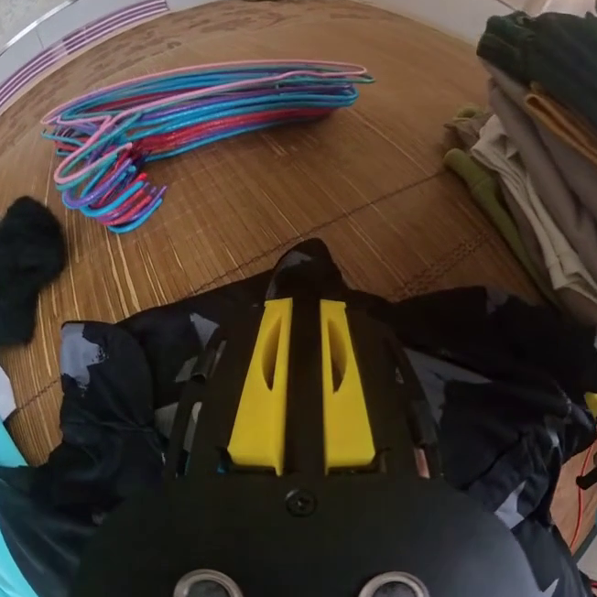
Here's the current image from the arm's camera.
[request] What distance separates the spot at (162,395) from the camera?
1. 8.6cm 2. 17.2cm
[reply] 2
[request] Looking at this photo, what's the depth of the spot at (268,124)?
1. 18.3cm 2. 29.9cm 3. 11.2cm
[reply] 2
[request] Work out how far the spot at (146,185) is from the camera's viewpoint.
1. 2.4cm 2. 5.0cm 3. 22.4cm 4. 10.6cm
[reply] 3
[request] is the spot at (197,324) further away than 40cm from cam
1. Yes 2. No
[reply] 2
